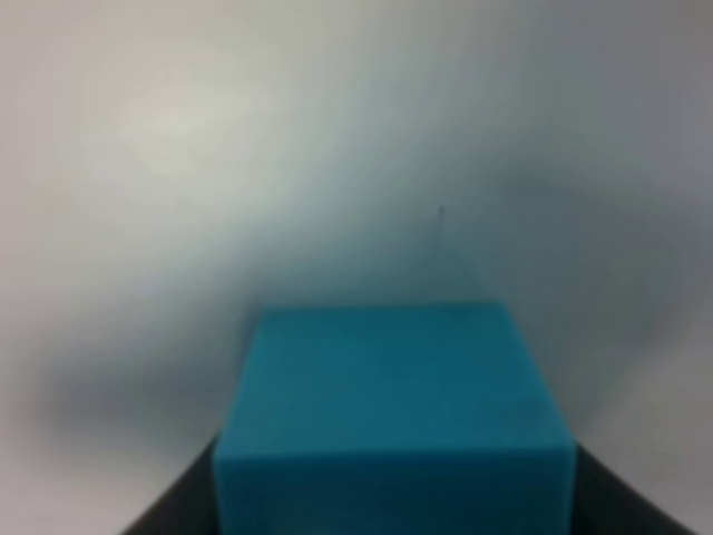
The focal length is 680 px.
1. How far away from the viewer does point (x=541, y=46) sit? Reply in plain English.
The depth is 122 mm.
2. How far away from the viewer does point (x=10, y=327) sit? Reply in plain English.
The depth is 142 mm.
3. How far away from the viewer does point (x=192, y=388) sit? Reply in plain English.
The depth is 147 mm.
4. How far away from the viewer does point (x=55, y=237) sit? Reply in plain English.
The depth is 135 mm.
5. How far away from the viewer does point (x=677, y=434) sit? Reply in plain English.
The depth is 151 mm.
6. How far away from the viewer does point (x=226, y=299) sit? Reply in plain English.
The depth is 140 mm.
